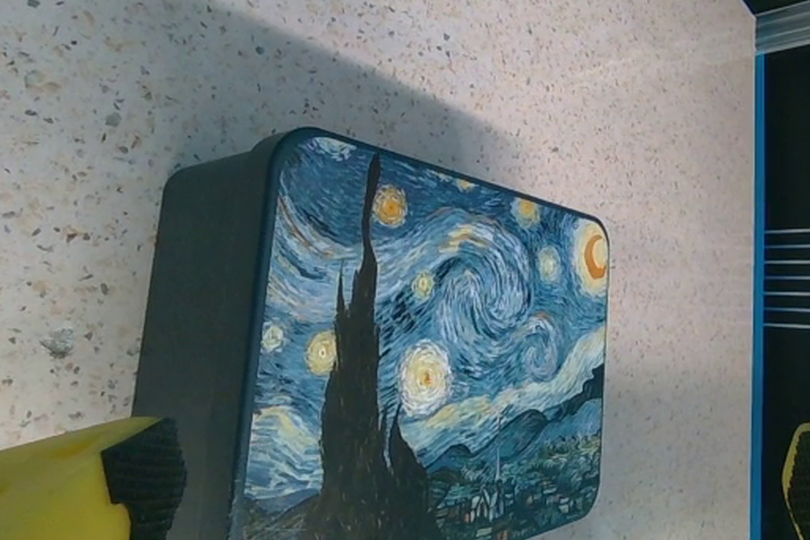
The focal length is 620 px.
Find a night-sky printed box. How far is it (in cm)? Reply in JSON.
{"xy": [373, 352], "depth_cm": 17.8}
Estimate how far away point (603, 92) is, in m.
0.443
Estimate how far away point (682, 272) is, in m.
0.530
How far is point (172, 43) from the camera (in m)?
0.213
